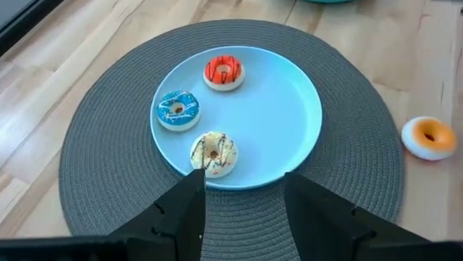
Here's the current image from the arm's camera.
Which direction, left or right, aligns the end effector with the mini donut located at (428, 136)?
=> right
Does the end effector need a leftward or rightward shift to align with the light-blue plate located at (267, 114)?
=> right
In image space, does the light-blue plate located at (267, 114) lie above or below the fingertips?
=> above
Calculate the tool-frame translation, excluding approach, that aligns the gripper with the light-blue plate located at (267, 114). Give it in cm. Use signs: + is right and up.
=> (3.8, -2.8)
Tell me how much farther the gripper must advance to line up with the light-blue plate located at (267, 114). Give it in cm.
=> 20.1
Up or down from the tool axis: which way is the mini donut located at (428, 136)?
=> down
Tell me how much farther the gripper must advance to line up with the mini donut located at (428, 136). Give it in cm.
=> 16.4
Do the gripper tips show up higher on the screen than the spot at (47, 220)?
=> yes
